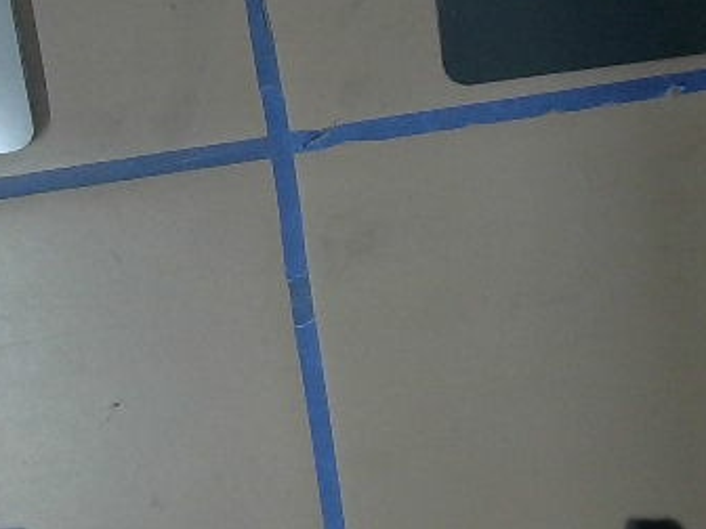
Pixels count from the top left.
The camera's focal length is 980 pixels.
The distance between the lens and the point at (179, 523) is 47.5 cm.
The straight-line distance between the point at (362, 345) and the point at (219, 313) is 6.8 cm.
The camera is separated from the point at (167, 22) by 41.9 cm.
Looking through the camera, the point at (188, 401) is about 46.1 cm away.
